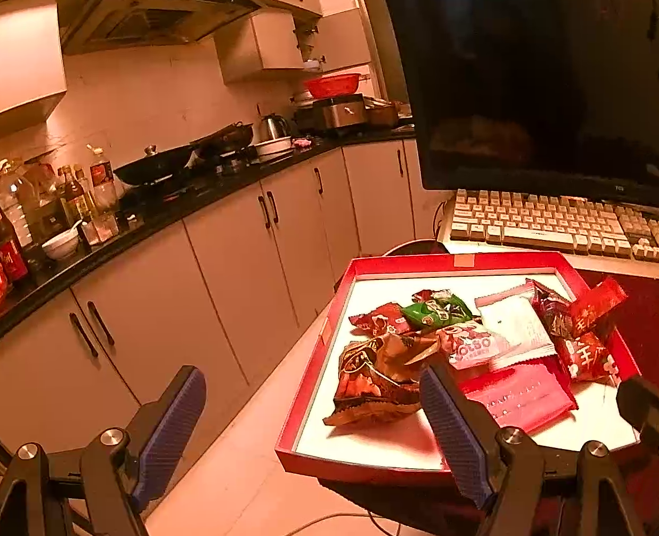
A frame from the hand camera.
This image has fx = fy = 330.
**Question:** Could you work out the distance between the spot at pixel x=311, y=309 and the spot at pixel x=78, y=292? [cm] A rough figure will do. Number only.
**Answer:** 106

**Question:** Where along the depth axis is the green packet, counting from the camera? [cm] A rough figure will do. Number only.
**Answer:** 25

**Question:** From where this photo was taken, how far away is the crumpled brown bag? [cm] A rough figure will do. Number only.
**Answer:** 19

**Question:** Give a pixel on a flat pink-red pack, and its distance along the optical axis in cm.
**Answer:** x=519, y=396, 18 centimeters

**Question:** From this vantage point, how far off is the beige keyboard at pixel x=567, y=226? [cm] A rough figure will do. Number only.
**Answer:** 38

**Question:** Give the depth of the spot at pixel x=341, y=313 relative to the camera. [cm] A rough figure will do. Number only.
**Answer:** 33

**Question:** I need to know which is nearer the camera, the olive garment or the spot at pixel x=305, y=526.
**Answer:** Olive garment not visible

